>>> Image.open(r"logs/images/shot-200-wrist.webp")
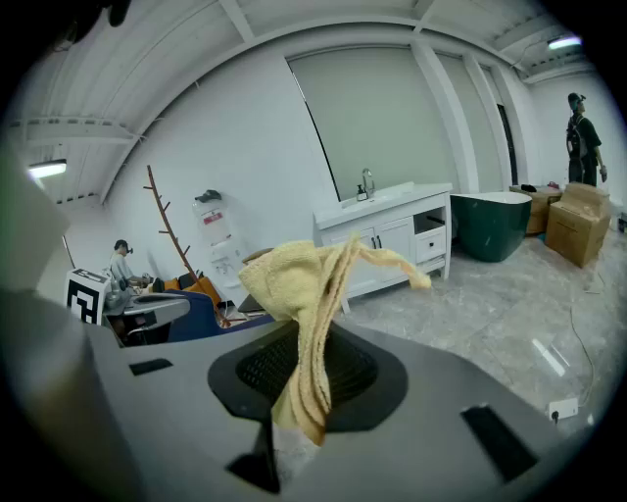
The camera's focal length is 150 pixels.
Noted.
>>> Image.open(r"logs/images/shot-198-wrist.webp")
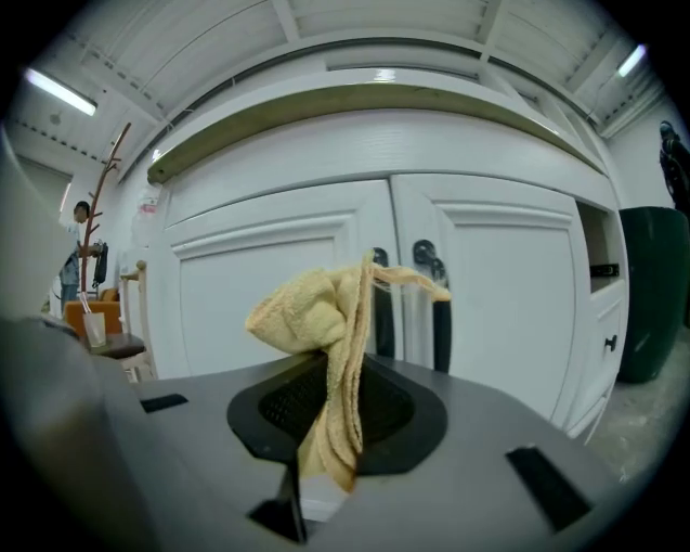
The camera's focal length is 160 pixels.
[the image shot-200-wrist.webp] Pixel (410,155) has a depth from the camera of 49.4 in.
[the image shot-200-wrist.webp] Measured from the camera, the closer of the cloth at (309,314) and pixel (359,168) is the cloth at (309,314).
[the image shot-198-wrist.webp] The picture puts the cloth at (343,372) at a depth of 3.8 in.
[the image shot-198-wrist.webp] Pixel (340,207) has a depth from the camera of 5.2 in.
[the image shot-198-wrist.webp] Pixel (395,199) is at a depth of 5.0 in.
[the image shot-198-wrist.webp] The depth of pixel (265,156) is 5.6 in.
